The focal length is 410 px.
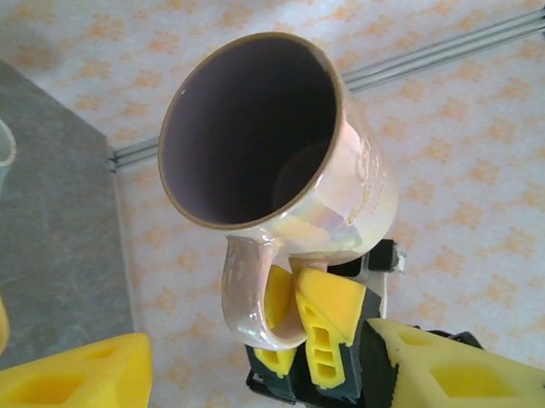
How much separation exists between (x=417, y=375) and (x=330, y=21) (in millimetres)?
721

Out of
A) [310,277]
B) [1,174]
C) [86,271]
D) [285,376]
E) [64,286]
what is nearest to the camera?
[310,277]

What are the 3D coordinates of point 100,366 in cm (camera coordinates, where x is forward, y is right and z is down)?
(7.2, -3.1, 2.9)

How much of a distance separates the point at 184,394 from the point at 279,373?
2.077 ft

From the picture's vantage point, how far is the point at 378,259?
0.946 feet

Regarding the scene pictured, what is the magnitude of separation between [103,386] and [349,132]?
0.11 metres

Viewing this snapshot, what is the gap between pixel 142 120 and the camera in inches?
32.56

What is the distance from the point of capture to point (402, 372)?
2.79 inches

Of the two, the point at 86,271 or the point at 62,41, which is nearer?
the point at 62,41

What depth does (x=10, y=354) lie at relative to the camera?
44.3cm

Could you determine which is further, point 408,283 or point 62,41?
point 408,283

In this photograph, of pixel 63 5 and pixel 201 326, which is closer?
pixel 63 5

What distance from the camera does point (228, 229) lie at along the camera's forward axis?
5.95 inches

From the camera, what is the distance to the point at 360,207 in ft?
0.59

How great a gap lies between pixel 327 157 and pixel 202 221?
5.5cm

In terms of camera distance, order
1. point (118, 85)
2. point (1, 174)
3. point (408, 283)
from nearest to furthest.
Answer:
point (1, 174), point (118, 85), point (408, 283)

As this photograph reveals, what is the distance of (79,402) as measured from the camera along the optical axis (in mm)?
61

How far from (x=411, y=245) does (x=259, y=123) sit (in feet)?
2.11

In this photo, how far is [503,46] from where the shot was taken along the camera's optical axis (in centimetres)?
85.3

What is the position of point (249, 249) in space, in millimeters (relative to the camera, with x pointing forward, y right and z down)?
(164, -9, 18)

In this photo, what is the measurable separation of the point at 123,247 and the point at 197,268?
15.6 centimetres

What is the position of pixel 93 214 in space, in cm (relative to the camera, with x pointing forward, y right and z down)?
(70.4, -31.9, 1.9)

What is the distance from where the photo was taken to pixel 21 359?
0.45 metres
